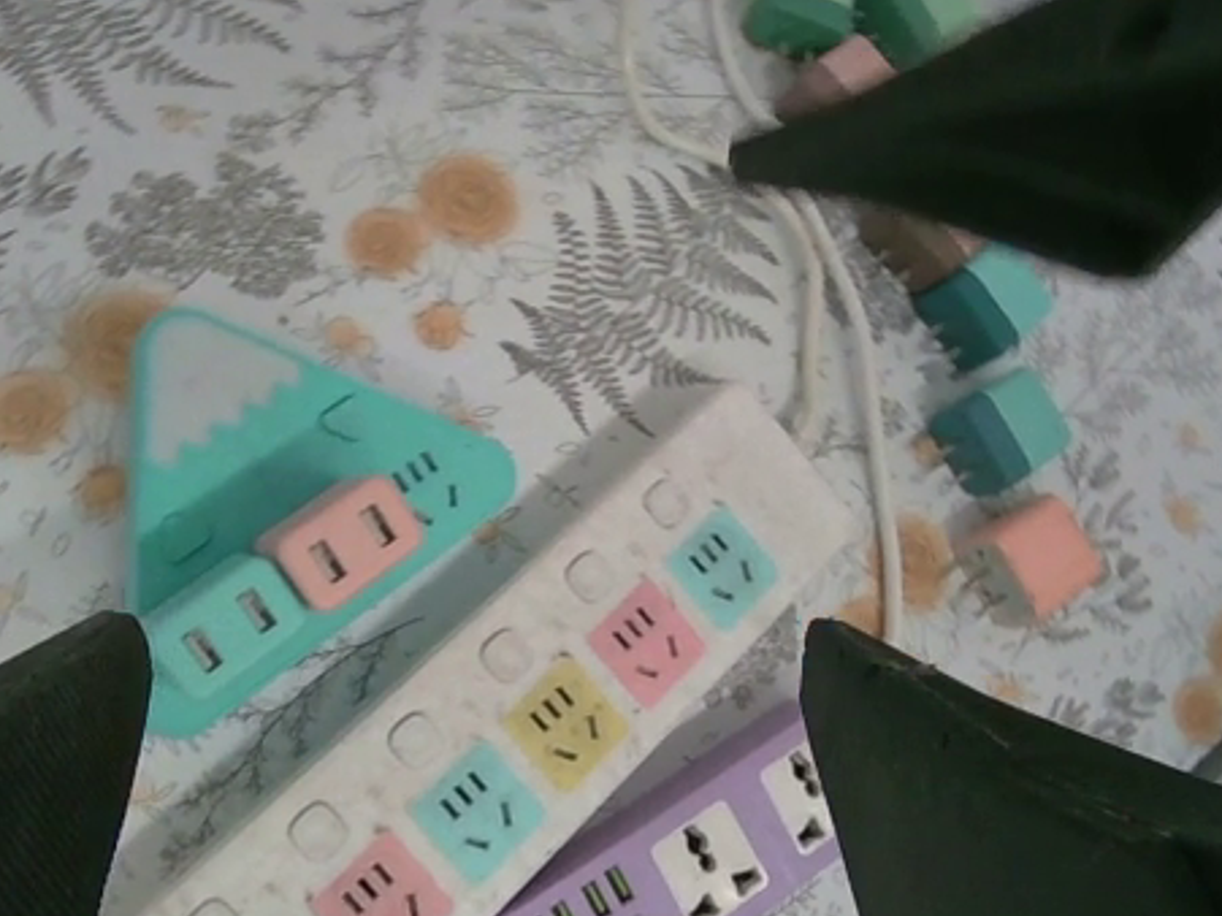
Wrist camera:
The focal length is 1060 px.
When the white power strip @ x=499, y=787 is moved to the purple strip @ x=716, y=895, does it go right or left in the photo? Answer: right
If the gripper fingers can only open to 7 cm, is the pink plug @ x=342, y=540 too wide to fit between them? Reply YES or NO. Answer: NO
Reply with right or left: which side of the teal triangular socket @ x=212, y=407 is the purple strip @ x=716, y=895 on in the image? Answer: right
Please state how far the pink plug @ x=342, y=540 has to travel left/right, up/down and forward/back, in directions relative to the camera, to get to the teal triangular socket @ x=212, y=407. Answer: 4.5 cm to the left, 4.1 cm up, 3.4 cm forward
